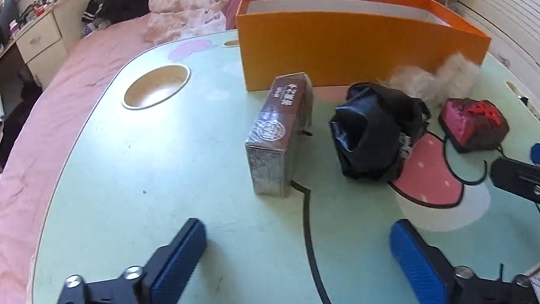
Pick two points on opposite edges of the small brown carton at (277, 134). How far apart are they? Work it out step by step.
Physical size ≈ 7.8 cm
Edges: (257, 193), (299, 73)
Size in pixels = √((299 - 257)² + (193 - 73)²) = 127 px
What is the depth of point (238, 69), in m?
0.222
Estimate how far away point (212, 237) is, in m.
0.124
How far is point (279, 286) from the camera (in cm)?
10.9
